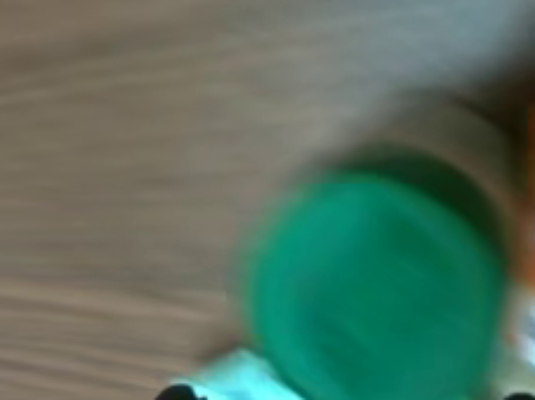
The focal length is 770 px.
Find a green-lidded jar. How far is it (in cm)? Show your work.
Location: (380, 252)
Edges: (254, 256), (508, 265)
Size in the image = sqrt((508 - 254)^2 + (265 - 256)^2) = 254 px
Real size: about 6.0 cm
Distance = focal length * real size / size in the image = 770 * 6.0 / 254 = 18.2 cm
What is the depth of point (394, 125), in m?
0.256
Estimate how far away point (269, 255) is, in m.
0.183
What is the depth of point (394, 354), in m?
0.184
